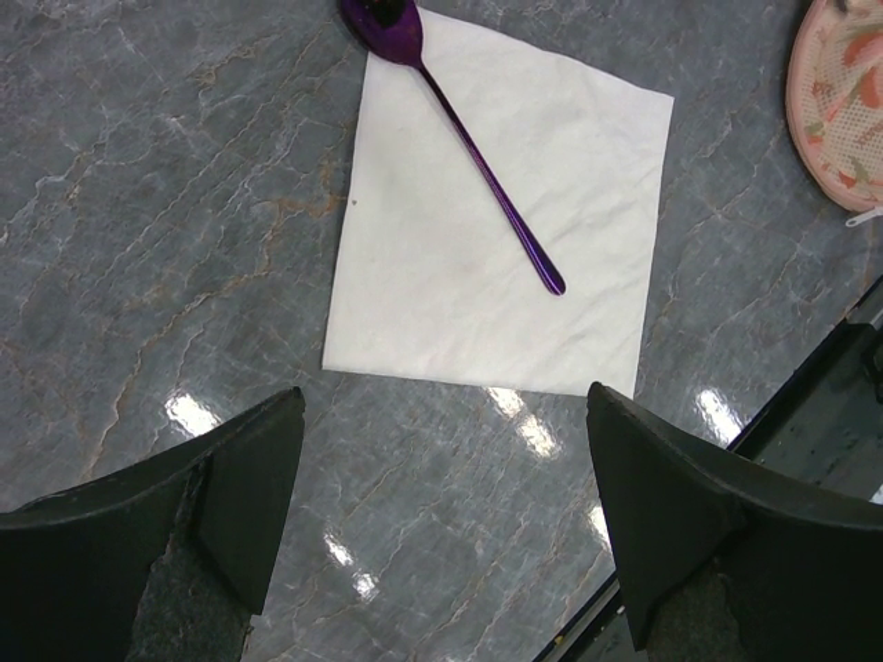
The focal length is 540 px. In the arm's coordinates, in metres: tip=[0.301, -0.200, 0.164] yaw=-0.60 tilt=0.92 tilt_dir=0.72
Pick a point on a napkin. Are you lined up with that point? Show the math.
Napkin: at (439, 297)
Going straight down, the gripper lands at: (360, 366)
Gap right in the picture ≈ 0.045 m
Gap up in the picture ≈ 0.039 m
Picture right, in the arm's axes = (cos(yaw), sin(yaw)) = (cos(-0.60), sin(-0.60)) = (0.825, -0.565)
Picture up, in the arm's axes = (-sin(yaw), cos(yaw)) = (0.565, 0.825)
Move = gap right × picture right + gap up × picture up = 0.045 × (0.825, -0.565) + 0.039 × (0.565, 0.825) = (0.059, 0.007) m
New position = tip + move = (0.301, -0.200) + (0.059, 0.007) = (0.360, -0.193) m
Length of the move = √(0.059² + 0.007²) = 0.059 m
Lined up (within 0.02 m)? 0.059 ≥ 0.02, so no
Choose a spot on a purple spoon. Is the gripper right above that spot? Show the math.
Purple spoon: at (388, 26)
Going straight down, the gripper lands at: (360, 366)
Gap right in the picture ≈ 0.011 m
Gap up in the picture ≈ 0.177 m
Picture right, in the arm's axes = (cos(yaw), sin(yaw)) = (cos(-0.60), sin(-0.60)) = (0.825, -0.565)
Picture up, in the arm's axes = (-sin(yaw), cos(yaw)) = (0.565, 0.825)
Move = gap right × picture right + gap up × picture up = 0.011 × (0.825, -0.565) + 0.177 × (0.565, 0.825) = (0.109, 0.140) m
New position = tip + move = (0.301, -0.200) + (0.109, 0.140) = (0.410, -0.060) m
Length of the move = √(0.109² + 0.140²) = 0.177 m
Lined up (within 0.02 m)? 0.177 ≥ 0.02, so no
